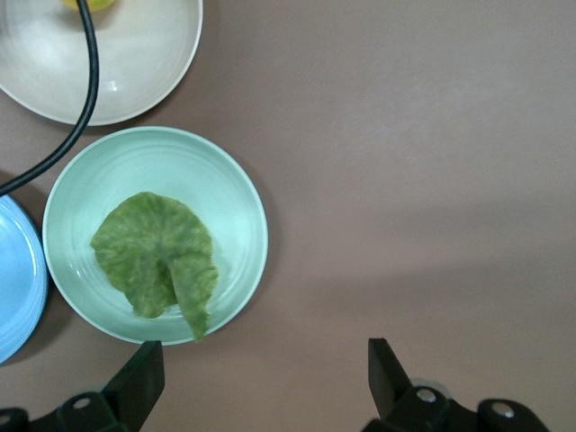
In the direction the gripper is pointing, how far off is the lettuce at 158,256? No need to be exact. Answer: Around 16 centimeters
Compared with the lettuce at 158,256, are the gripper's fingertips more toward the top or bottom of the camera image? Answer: Bottom
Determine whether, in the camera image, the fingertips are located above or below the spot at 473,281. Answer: Below
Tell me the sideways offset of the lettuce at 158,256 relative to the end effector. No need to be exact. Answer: 11 centimeters left
